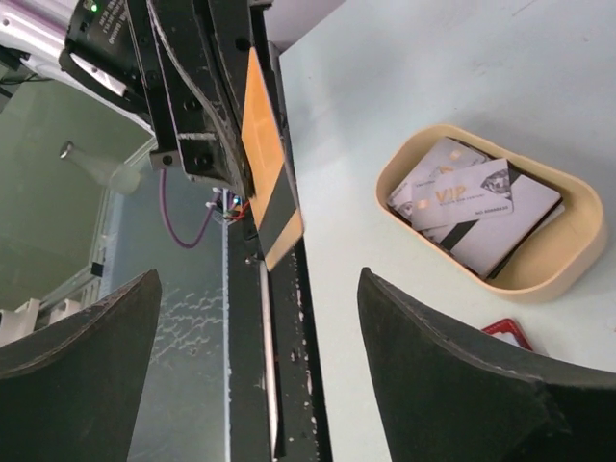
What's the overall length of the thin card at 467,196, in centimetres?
Roughly 8.3 cm.
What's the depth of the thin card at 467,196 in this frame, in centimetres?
About 36.6 cm from the camera.
